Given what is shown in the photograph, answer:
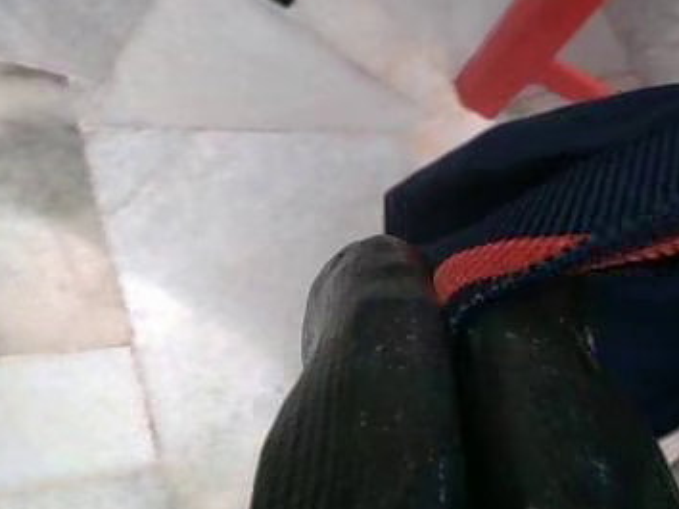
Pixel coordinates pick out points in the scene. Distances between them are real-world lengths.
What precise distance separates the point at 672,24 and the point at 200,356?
0.66 m

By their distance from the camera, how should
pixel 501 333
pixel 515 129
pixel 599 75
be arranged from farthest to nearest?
pixel 599 75
pixel 515 129
pixel 501 333

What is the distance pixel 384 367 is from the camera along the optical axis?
2.45 inches

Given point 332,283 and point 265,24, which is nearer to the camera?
point 332,283

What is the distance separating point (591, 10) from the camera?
63.9cm

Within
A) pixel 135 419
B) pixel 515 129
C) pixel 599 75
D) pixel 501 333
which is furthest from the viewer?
pixel 599 75

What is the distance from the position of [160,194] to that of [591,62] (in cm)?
49.6

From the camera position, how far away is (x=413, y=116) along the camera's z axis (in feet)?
2.63

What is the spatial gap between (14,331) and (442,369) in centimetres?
68.9

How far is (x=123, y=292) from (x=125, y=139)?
0.15m

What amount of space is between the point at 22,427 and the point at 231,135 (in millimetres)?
320

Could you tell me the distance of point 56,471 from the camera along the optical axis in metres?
0.66

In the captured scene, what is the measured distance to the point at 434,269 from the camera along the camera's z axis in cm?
7.6

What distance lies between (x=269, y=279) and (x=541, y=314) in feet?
2.21

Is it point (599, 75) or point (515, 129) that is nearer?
point (515, 129)

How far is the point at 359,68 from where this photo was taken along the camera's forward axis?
0.81 meters

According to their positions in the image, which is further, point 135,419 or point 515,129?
point 135,419

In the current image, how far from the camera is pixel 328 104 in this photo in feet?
2.59

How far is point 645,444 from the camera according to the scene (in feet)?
0.19

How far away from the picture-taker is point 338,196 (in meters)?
0.77

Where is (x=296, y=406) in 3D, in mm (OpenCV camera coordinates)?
(-3, 12, 63)

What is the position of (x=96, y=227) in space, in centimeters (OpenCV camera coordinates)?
(-22.1, -2.5, 72.1)

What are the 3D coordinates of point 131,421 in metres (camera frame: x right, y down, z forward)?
(-0.178, 0.143, 0.682)
